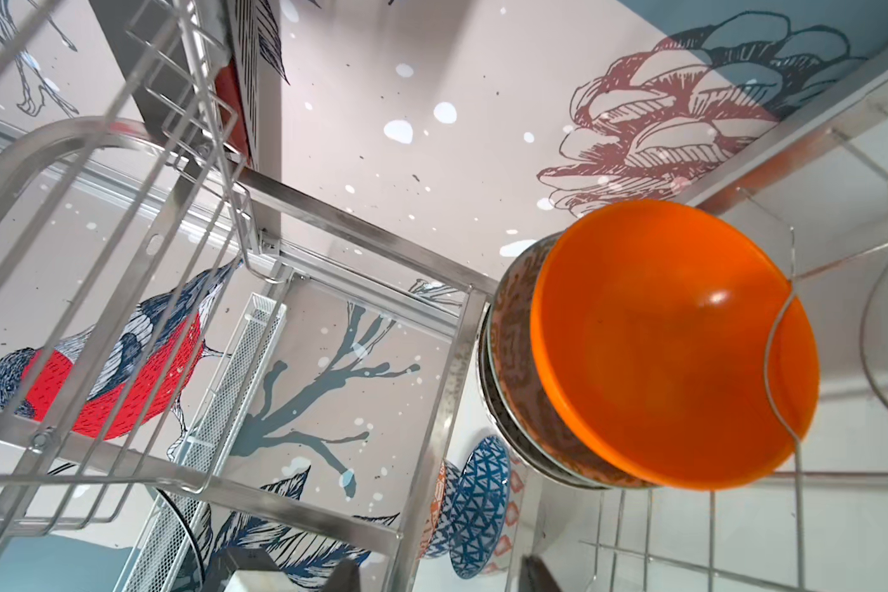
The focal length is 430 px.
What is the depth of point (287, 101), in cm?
45.9
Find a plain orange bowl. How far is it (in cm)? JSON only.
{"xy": [658, 296], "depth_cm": 19.5}
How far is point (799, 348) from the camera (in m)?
0.172
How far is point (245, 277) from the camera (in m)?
0.725
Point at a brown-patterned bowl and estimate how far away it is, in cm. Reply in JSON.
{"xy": [539, 422], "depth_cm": 18.1}
